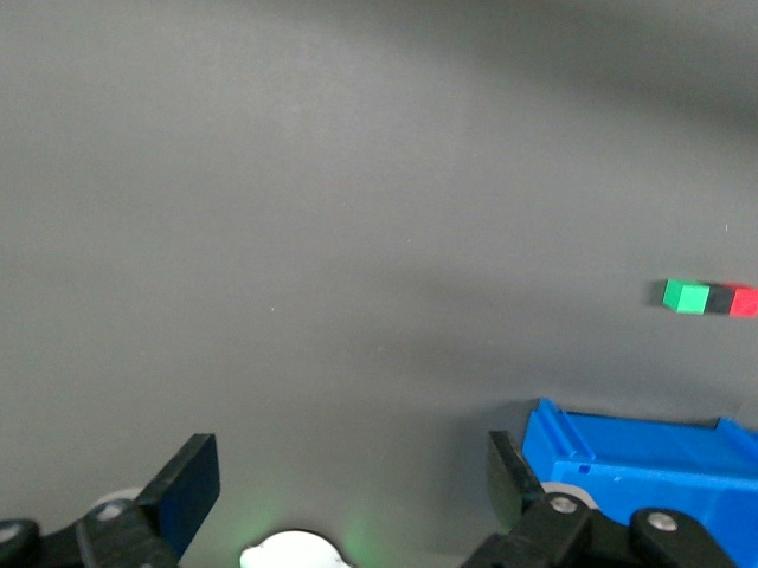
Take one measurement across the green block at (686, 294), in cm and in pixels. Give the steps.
Actual size ≈ 4.2 cm
Opposite edges: (685, 313), (687, 281)
Size in the image = √((687 - 685)² + (313 - 281)²) = 32 px
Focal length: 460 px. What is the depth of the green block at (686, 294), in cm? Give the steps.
Depth = focal length × actual size / size in the image = 460 × 4.2 / 32 = 60.4 cm
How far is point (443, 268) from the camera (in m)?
0.620
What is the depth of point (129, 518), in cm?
10.2
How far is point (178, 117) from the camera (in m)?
0.579
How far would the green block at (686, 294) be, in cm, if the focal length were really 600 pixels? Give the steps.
Depth = focal length × actual size / size in the image = 600 × 4.2 / 32 = 78.8 cm
